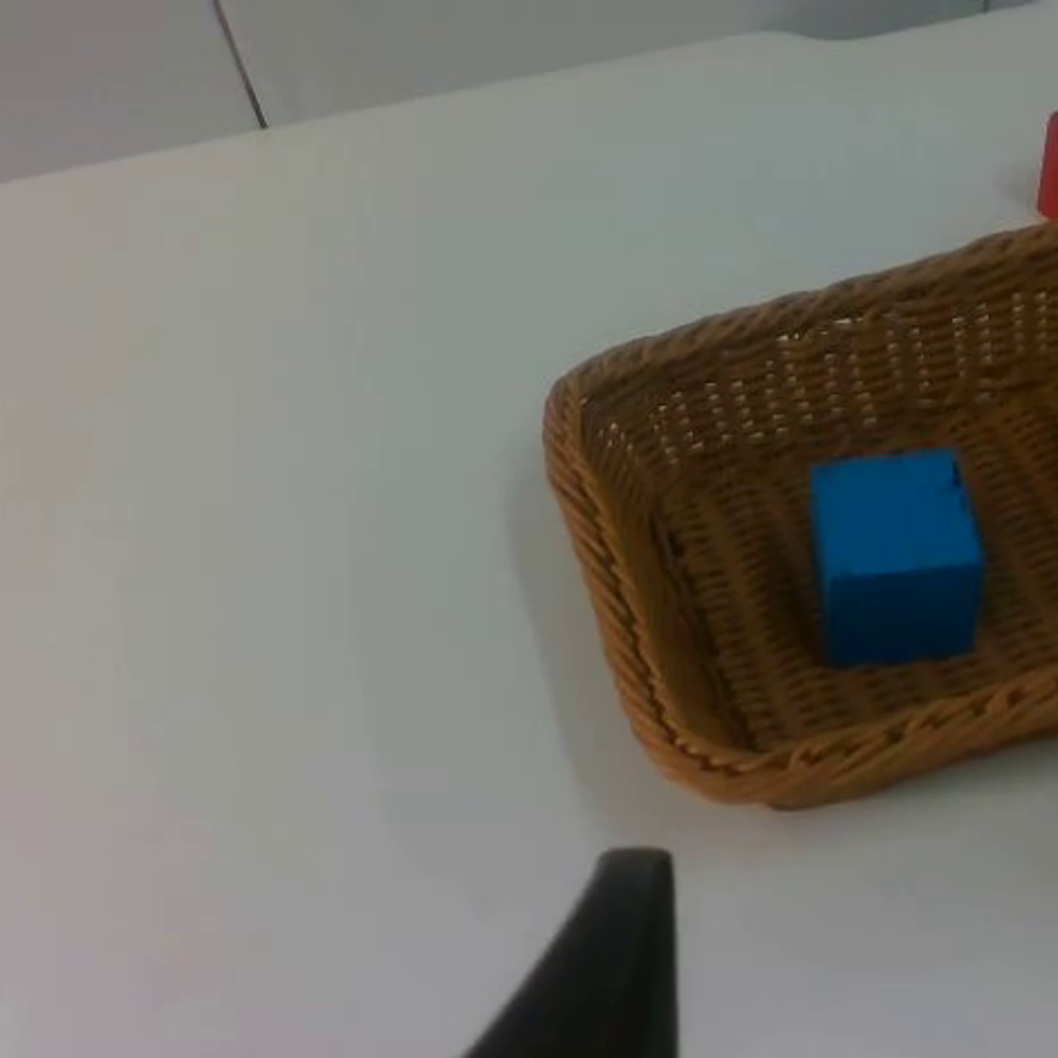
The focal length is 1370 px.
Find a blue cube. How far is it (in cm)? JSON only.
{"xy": [893, 525], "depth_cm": 43.6}
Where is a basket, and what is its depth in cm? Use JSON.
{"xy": [987, 348], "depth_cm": 52.7}
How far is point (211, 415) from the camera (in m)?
0.584
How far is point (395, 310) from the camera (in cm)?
61.9
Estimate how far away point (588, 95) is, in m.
0.717
